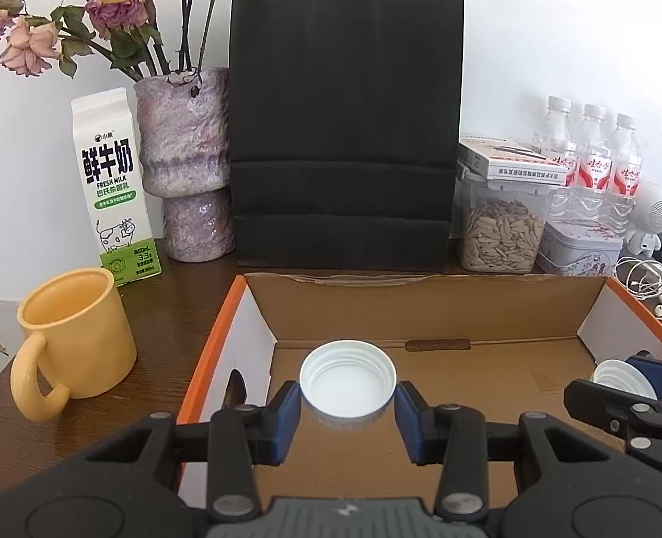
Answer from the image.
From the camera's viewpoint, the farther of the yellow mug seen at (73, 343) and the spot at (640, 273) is the spot at (640, 273).
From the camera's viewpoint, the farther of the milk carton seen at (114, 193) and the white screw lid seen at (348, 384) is the milk carton.
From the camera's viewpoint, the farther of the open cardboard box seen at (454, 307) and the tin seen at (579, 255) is the tin.
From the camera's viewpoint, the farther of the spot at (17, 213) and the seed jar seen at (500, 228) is the spot at (17, 213).
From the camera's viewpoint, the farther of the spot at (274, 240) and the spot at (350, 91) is the spot at (274, 240).
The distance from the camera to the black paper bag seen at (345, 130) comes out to 40.0 centimeters.
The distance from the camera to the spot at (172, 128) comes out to 39.2 centimeters.
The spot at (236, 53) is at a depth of 37.0 centimeters.
